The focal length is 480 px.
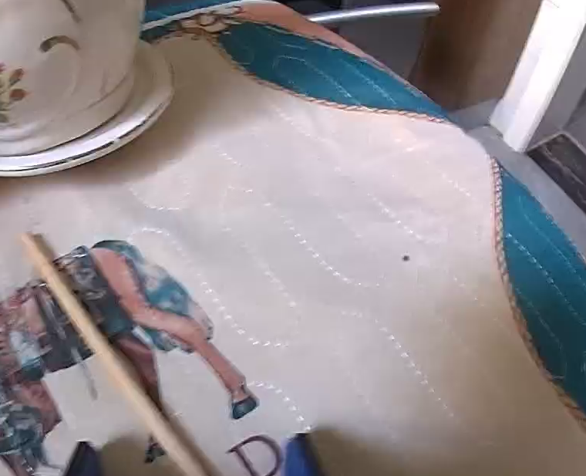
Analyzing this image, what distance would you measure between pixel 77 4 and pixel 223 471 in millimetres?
138

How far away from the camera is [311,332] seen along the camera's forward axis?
14.4 cm

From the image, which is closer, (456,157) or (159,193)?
(159,193)

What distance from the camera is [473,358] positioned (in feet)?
0.48

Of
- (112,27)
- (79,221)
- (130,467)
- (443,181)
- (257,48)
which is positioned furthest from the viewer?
(257,48)

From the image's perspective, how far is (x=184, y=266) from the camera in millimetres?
152

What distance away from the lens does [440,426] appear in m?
0.13

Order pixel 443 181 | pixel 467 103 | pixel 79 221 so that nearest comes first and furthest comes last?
pixel 79 221
pixel 443 181
pixel 467 103

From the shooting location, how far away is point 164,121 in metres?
0.20

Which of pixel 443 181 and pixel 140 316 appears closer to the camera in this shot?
pixel 140 316

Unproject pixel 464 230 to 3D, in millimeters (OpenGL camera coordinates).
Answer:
(68, 5, -181)

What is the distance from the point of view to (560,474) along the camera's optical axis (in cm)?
12.5

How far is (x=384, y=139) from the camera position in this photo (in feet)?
0.68

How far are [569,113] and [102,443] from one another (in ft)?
4.65

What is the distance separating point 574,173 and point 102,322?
1345 millimetres

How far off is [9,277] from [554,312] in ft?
0.66

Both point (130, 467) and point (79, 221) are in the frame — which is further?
point (79, 221)

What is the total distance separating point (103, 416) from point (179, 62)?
177 mm

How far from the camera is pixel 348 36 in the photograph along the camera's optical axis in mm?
635

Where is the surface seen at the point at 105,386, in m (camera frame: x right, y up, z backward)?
(-0.053, -0.042, -0.123)

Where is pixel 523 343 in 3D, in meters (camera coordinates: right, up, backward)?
(0.084, -0.033, -0.153)

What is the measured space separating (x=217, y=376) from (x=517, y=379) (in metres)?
0.10

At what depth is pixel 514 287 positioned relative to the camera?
0.548ft
